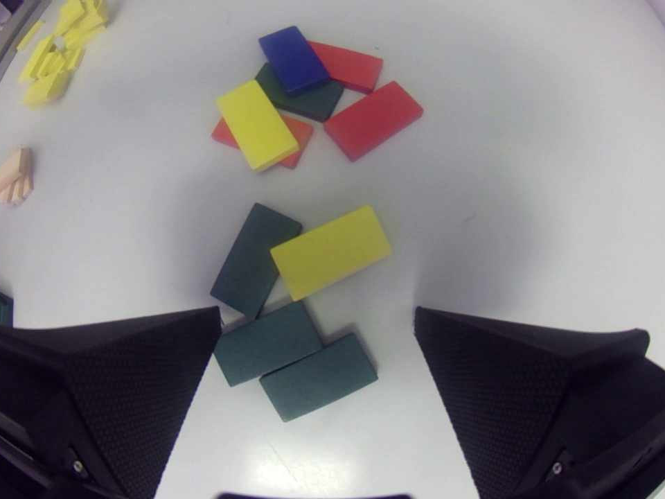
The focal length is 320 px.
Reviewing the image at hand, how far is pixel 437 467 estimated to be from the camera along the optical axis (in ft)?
0.371

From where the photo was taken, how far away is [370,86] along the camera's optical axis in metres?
0.131

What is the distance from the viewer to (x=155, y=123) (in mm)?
137

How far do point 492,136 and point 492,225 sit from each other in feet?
0.146

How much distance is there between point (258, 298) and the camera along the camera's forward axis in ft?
0.392

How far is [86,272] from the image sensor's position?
5.00 inches

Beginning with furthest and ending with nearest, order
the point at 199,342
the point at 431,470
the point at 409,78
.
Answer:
the point at 409,78
the point at 431,470
the point at 199,342

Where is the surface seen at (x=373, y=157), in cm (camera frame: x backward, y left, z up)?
(-13.2, -1.8, 3.9)

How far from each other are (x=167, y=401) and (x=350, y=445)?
8.1 cm

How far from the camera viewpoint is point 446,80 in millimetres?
137

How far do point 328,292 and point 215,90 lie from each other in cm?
11.4

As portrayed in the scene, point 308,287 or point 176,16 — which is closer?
point 308,287

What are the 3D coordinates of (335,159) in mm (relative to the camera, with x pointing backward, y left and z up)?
(-132, -1, 38)

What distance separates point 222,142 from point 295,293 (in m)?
0.076

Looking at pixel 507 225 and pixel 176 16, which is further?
pixel 176 16

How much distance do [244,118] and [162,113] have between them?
5.6 centimetres

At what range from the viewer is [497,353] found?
0.064m

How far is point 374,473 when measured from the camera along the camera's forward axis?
0.114m

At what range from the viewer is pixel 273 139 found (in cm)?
12.1

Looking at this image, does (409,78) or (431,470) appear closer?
(431,470)

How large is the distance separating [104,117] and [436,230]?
0.191 meters

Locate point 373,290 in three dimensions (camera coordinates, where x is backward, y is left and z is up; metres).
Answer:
(-0.124, -0.016, -0.016)

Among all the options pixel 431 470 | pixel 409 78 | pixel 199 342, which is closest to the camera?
pixel 199 342
